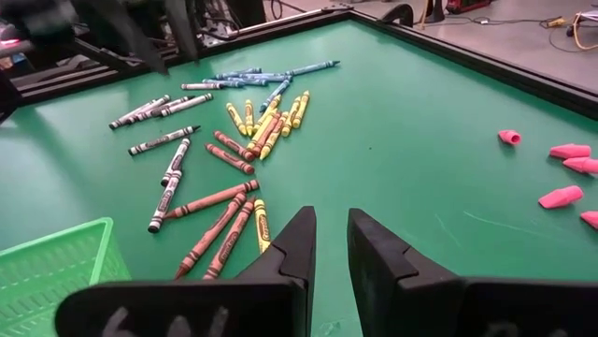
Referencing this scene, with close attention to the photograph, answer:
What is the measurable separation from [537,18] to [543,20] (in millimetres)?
83

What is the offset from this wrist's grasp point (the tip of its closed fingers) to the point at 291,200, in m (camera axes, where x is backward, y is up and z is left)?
(-0.176, -0.007, 0.023)

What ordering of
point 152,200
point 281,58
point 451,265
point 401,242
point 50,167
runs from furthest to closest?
1. point 281,58
2. point 50,167
3. point 152,200
4. point 451,265
5. point 401,242

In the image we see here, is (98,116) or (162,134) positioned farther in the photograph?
(98,116)

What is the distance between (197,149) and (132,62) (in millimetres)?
418

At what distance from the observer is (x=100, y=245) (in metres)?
0.19

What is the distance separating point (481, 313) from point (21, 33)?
1.106 ft

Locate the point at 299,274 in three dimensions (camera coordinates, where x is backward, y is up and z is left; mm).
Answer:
(-62, -21, 1)

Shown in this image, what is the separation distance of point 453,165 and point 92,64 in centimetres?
83.7

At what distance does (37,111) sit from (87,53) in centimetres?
15.0

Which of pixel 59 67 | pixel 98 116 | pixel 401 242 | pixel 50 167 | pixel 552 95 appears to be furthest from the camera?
pixel 59 67

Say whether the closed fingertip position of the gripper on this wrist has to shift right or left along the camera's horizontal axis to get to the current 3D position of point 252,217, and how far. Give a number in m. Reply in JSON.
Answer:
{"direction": "left", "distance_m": 0.056}

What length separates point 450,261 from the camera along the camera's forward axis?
0.22 m

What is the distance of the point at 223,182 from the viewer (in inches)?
12.58

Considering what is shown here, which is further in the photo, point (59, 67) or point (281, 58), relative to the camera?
point (59, 67)

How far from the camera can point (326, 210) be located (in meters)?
0.27

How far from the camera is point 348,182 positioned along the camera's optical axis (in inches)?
11.61

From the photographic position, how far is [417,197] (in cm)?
26.8

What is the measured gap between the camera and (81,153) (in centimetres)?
41.4

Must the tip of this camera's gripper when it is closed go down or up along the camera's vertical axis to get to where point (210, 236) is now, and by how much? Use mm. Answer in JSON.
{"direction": "down", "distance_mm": 34}

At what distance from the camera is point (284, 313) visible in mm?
37

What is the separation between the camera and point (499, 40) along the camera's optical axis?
2.85 metres

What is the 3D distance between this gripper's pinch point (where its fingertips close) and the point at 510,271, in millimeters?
166

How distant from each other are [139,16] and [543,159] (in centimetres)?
40.0

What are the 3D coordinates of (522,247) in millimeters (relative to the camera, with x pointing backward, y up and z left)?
(-217, -53, -156)

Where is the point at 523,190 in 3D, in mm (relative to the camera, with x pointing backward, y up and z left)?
(-258, -15, -186)

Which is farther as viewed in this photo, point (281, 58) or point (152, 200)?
point (281, 58)
